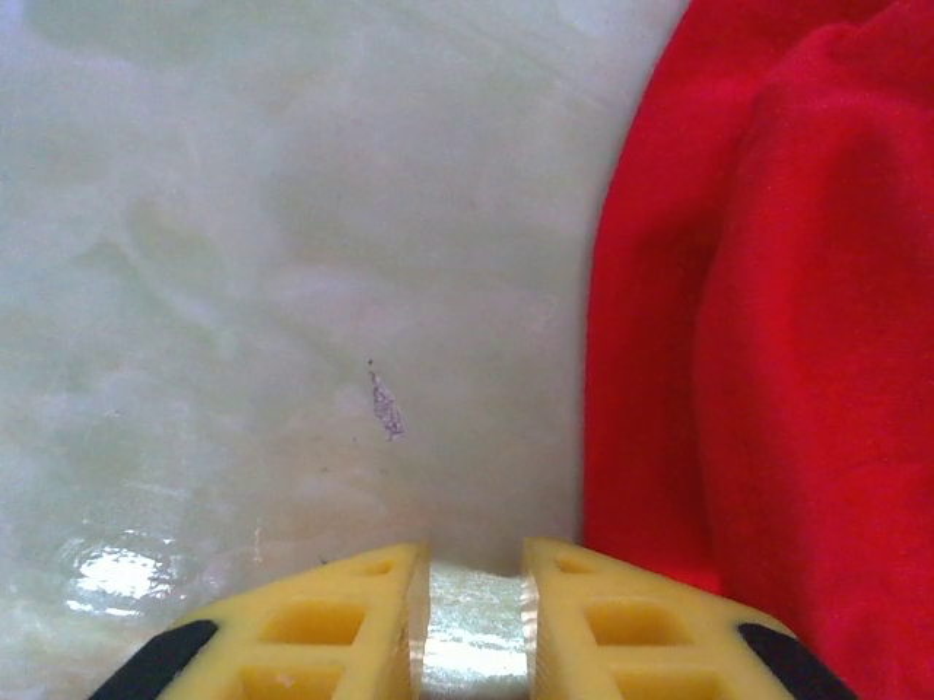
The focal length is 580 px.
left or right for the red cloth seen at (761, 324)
right
